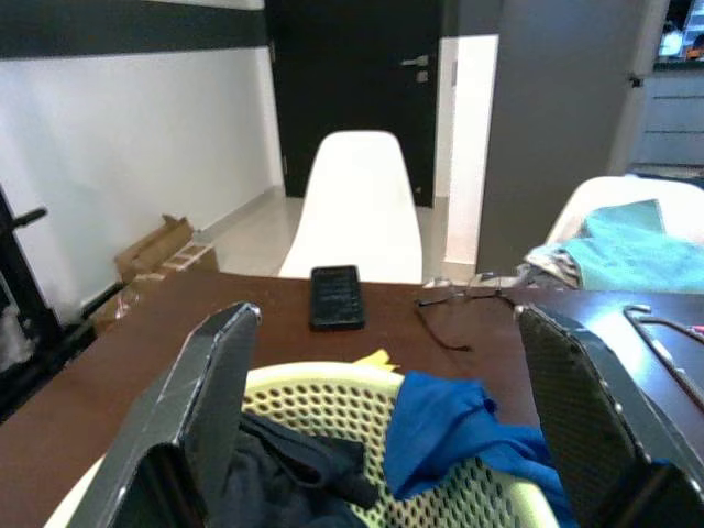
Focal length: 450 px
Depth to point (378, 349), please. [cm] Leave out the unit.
55.0
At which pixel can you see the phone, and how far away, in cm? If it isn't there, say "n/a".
(336, 295), 64.9 centimeters
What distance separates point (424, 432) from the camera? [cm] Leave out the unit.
30.2
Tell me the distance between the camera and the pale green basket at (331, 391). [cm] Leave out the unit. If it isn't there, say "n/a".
35.8
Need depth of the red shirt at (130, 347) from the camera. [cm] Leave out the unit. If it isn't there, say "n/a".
n/a
